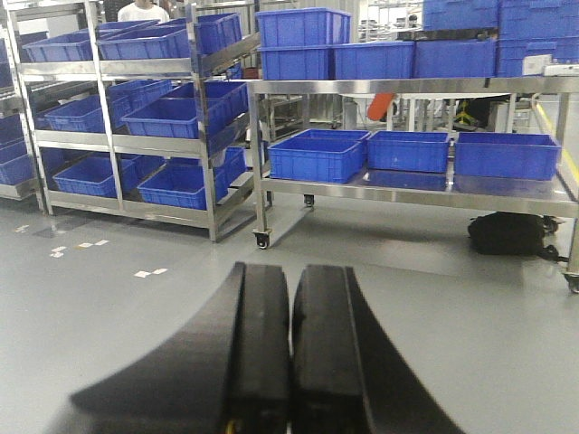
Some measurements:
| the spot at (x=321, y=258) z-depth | 7.2 ft |
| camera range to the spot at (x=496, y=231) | 7.0 ft |
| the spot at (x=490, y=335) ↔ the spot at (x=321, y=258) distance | 2.8 ft |
